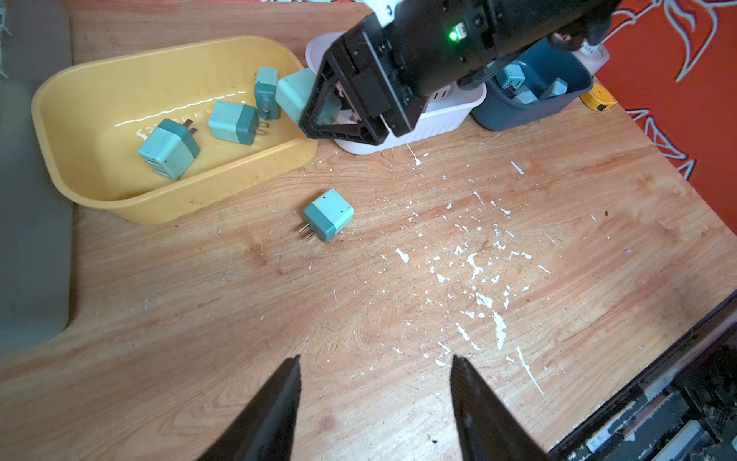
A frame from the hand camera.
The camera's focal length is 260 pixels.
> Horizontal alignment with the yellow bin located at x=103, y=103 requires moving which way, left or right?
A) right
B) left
B
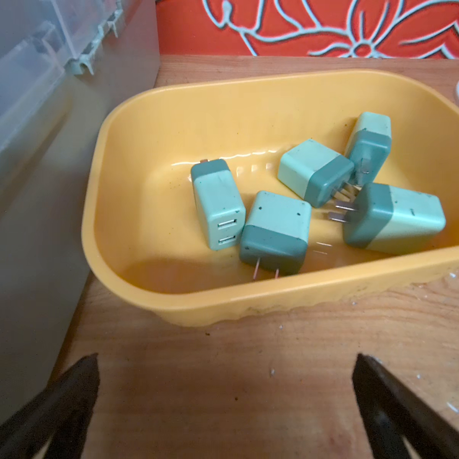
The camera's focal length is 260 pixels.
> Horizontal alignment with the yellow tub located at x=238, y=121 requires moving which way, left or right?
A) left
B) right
B
